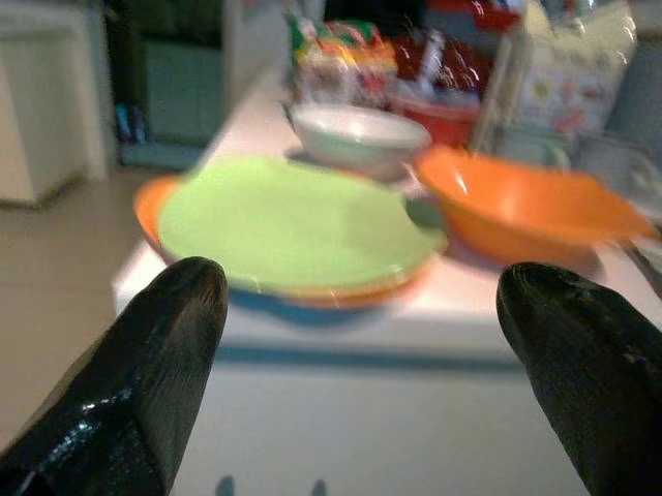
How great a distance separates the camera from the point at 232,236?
0.301 meters

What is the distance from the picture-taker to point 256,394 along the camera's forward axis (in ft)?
1.067

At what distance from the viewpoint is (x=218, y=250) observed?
0.277 metres

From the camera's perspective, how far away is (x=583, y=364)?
0.070 m

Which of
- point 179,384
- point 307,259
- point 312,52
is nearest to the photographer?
point 179,384

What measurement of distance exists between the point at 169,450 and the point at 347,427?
318 millimetres

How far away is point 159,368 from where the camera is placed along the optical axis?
0.062 m

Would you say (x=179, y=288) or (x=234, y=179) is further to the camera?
(x=234, y=179)

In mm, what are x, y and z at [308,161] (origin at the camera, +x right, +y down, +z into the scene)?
(-21, -96, 507)

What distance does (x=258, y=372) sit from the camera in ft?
1.021

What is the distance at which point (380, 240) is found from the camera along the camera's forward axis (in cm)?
31.6

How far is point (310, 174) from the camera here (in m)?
0.426

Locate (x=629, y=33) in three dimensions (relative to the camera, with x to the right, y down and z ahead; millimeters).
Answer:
(400, -271, 540)

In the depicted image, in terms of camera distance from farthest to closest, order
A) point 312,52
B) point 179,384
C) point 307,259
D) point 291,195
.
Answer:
point 312,52 > point 291,195 > point 307,259 > point 179,384

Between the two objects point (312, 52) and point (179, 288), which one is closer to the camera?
point (179, 288)

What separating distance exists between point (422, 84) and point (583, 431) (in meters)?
0.627

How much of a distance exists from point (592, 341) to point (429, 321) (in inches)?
8.70

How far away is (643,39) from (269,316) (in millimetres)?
605

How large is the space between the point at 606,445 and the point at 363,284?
0.627 feet

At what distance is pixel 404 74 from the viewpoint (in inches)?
24.91

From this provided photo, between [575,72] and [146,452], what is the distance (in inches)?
26.09

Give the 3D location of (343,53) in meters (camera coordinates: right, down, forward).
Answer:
(0.028, -0.278, 0.614)

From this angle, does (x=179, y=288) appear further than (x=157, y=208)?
No
